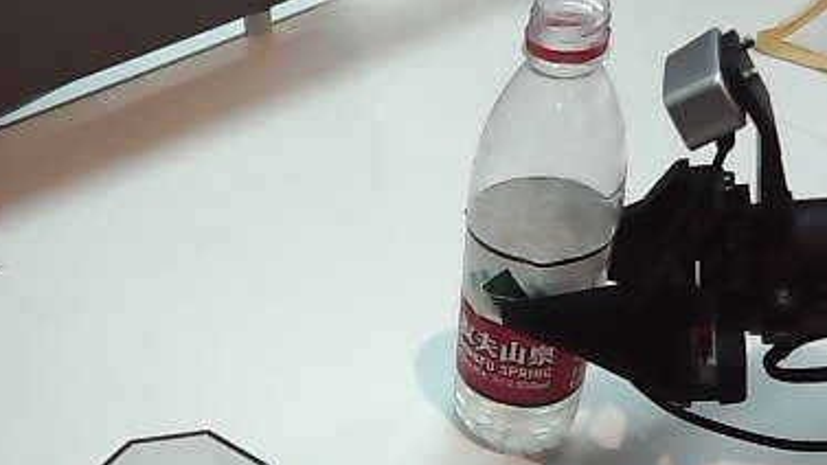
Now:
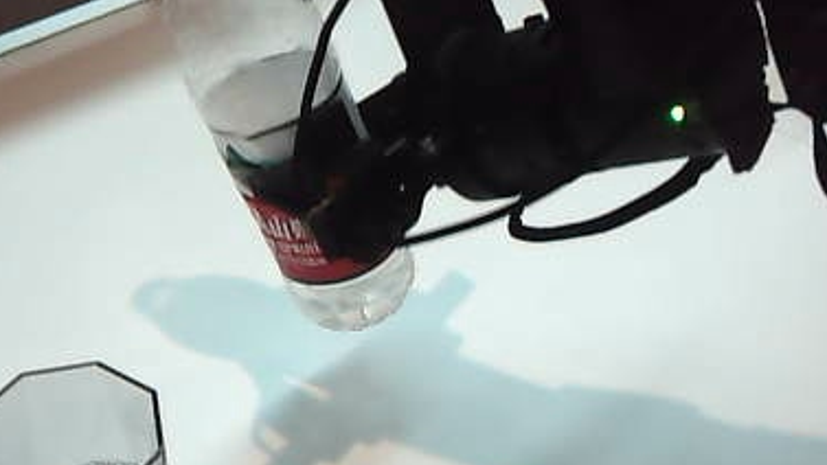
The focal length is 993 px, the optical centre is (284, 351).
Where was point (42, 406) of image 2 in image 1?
out of view
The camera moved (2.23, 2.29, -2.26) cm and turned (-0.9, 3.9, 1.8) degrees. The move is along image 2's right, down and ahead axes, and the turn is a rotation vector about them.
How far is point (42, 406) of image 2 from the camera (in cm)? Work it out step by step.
Same point in image 1: out of view, so can't triangulate
Estimated depth ≈ 41.9 cm
